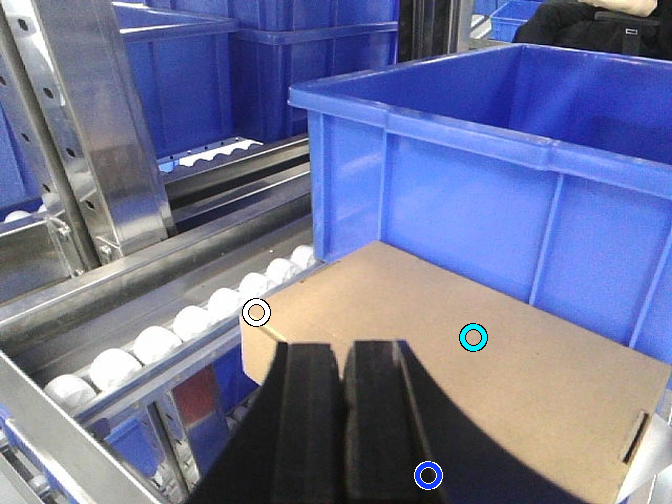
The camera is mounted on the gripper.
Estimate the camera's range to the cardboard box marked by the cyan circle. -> ~13.3 inches
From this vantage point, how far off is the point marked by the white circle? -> ~13.9 inches
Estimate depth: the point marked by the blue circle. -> ~2.8 inches
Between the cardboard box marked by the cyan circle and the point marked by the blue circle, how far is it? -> ~11.0 inches
